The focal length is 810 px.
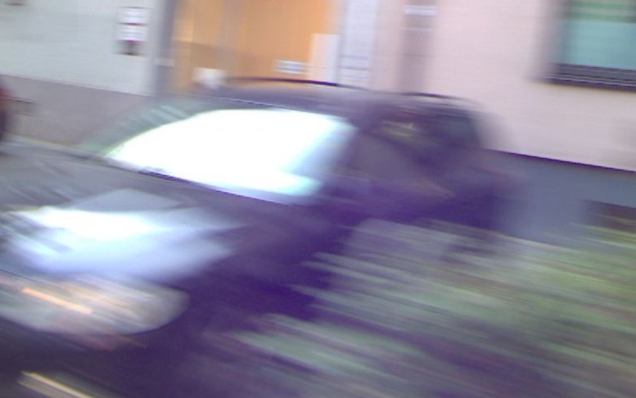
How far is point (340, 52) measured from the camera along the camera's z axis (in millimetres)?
9616

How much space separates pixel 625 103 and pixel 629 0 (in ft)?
4.28

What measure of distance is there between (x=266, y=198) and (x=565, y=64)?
553cm

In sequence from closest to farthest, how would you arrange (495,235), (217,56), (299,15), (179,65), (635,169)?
(495,235) < (635,169) < (179,65) < (217,56) < (299,15)

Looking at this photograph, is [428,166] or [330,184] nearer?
[330,184]

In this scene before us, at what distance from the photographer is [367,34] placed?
9.41 meters

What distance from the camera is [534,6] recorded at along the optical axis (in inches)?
326

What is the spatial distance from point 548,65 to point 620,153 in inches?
45.1

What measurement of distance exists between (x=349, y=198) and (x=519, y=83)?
4.82 meters

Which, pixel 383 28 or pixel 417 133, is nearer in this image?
pixel 417 133

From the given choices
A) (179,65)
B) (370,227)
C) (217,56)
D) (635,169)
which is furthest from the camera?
(217,56)

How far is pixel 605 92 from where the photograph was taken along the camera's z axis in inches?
313

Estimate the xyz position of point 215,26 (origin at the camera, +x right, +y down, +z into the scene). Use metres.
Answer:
(-1.59, -2.56, 12.30)

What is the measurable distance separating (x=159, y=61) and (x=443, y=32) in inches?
170

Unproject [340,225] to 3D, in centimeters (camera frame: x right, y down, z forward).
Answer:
(11, 12, 409)

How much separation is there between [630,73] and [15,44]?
9282 mm

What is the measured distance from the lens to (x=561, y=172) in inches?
324

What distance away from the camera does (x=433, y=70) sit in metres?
8.90

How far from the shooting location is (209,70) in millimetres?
12304

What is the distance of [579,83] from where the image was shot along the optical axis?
8.05 m

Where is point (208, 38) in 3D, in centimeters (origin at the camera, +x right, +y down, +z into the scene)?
(-168, -237, 1225)

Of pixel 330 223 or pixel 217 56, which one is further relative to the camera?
pixel 217 56

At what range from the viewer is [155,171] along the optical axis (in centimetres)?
434
